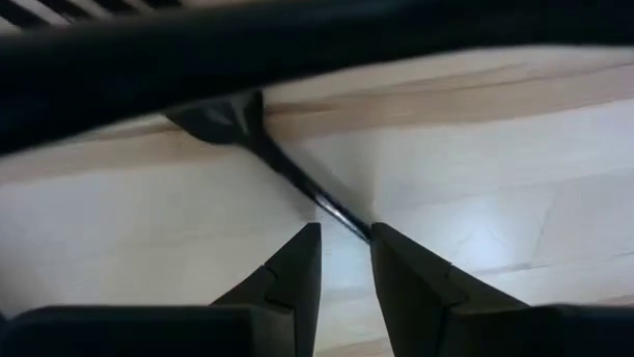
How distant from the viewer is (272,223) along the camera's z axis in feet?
0.40

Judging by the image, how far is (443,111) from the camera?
0.352 feet

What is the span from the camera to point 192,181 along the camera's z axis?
110 millimetres

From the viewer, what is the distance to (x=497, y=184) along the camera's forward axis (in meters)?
0.12

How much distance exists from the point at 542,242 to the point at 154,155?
15.3 centimetres

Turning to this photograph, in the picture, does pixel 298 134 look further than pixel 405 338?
Yes

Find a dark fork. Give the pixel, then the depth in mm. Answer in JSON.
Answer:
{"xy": [255, 143], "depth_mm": 106}

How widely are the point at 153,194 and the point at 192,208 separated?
0.044ft

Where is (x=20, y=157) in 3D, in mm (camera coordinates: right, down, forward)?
(-90, -6, 101)

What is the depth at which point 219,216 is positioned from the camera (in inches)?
4.65

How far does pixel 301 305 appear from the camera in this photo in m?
0.06

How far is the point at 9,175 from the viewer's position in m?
0.10

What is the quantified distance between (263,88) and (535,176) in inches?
4.00

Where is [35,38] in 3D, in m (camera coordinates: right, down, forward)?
(-0.072, -0.036, 0.085)

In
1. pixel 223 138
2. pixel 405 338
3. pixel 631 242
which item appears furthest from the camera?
pixel 631 242

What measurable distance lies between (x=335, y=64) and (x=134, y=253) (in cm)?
9.8

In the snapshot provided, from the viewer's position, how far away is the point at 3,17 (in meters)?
0.08

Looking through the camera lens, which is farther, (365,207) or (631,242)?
(631,242)
